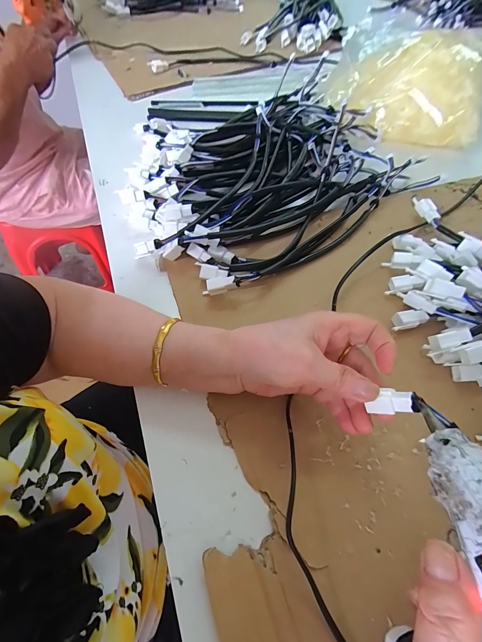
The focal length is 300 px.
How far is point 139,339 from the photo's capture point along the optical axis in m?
0.240

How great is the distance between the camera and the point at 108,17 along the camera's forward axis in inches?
33.12

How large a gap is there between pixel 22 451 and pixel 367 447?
0.252 m

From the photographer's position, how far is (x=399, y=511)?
0.228 metres

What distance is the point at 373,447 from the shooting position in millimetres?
255

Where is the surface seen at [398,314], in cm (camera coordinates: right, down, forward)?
(15.5, -0.3, 32.3)

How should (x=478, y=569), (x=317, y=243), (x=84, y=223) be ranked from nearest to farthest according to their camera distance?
1. (x=478, y=569)
2. (x=317, y=243)
3. (x=84, y=223)

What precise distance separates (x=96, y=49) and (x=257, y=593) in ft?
3.284

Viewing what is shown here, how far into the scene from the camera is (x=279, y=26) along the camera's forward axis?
0.761 meters

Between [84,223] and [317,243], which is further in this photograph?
[84,223]

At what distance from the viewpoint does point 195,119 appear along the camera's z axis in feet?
1.863

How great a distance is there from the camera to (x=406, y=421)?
0.268 meters

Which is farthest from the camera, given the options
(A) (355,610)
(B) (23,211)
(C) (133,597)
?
(B) (23,211)

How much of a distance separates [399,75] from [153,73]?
18.04 inches

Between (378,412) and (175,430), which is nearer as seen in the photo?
(378,412)

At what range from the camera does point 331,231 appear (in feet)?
1.296

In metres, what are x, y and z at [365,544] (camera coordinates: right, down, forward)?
(0.090, 0.164, 0.215)

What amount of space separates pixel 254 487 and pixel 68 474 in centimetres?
14.0

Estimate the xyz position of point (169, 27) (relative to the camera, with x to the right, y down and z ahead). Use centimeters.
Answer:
(-20.1, -77.2, 88.4)

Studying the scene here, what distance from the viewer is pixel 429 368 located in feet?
0.997

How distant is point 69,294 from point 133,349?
78mm

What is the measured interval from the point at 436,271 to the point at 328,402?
6.93 inches
